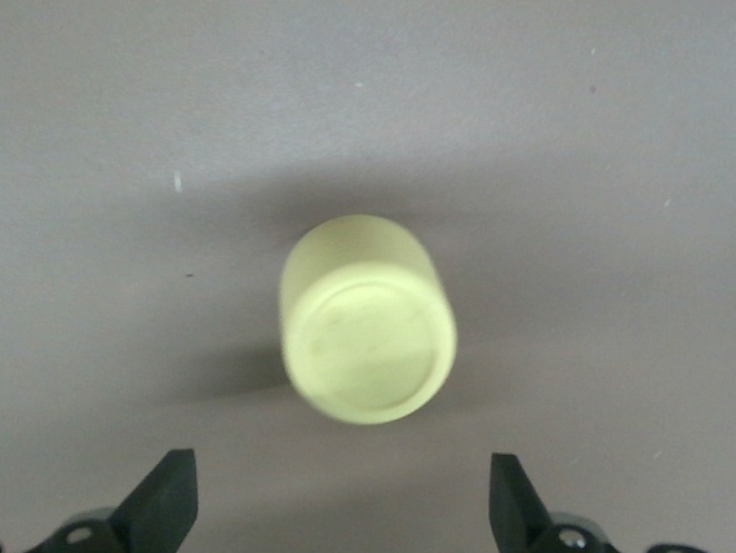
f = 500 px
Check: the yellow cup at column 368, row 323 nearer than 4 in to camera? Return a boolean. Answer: False
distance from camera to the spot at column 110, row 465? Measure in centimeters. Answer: Estimated at 25.4 cm.
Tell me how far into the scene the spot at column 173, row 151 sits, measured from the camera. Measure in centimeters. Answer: Roughly 22.8 cm from the viewpoint.
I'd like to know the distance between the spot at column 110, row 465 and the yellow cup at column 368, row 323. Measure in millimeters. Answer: Best guess: 182 mm.
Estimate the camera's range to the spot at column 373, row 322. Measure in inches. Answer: The spot at column 373, row 322 sits about 6.2 in away.
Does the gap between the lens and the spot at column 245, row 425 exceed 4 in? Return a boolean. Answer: True
